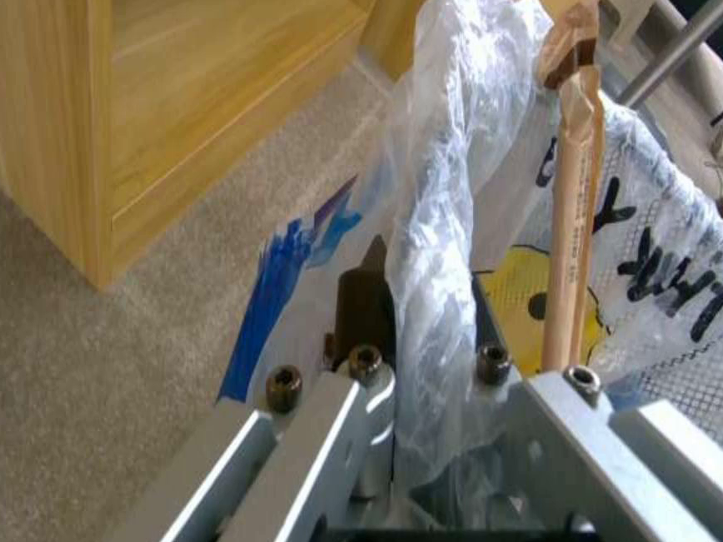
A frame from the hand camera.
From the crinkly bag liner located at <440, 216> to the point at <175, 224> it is 47.8 centimetres.
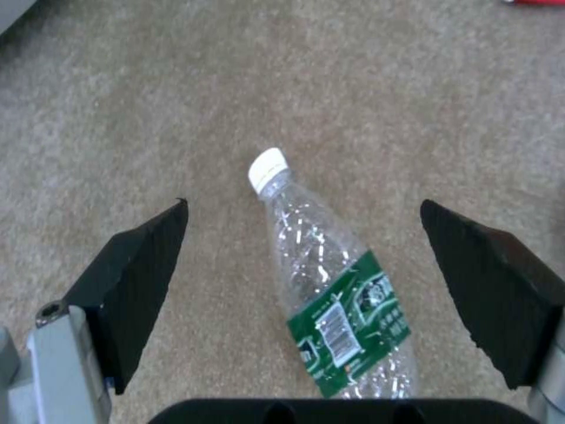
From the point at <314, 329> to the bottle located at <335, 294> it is 2.5 centimetres.
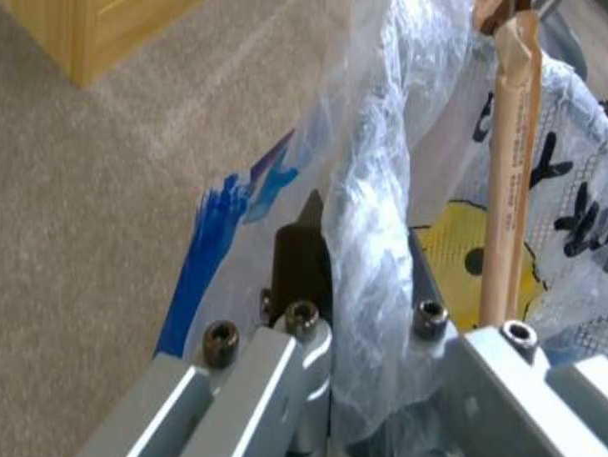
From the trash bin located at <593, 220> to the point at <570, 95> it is 6.0 centimetres.
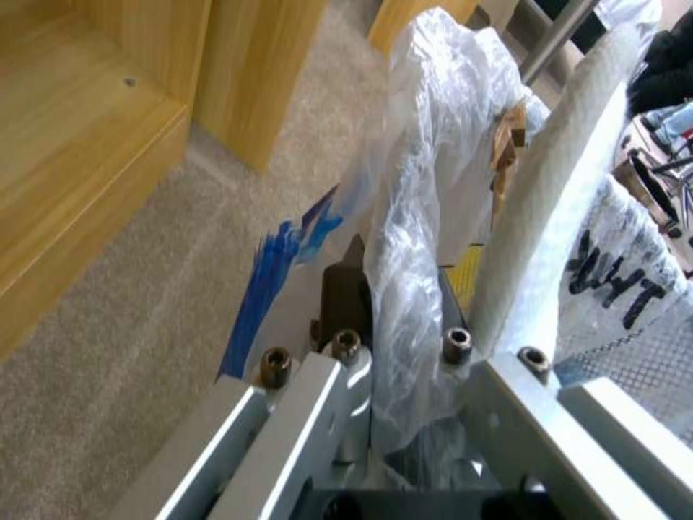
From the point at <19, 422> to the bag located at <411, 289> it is 45.6 centimetres.
